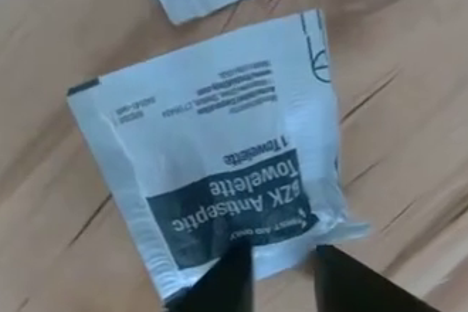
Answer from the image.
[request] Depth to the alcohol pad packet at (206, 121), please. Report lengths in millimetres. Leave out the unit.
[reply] 102
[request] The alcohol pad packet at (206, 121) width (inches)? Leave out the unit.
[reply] 2.1
